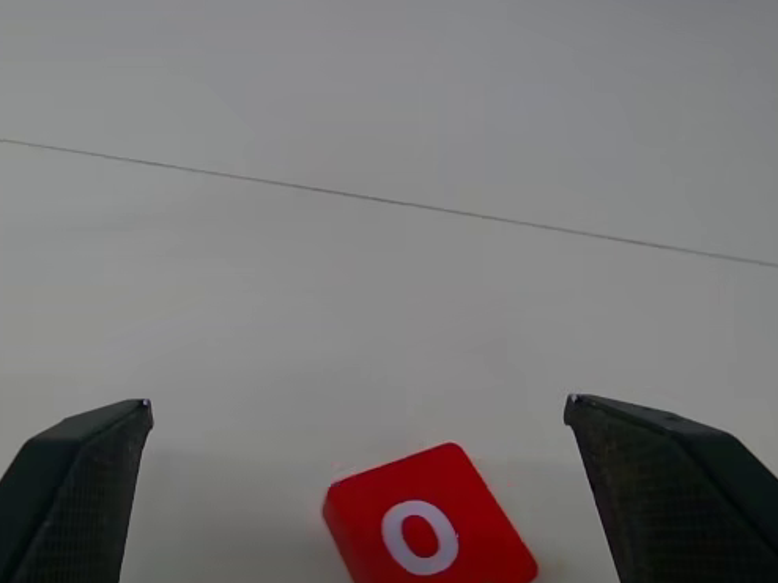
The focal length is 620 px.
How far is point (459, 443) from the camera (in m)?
0.15
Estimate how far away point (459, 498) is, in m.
0.13
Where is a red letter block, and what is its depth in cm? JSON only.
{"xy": [433, 553], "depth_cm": 12.6}
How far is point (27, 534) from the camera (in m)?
0.06
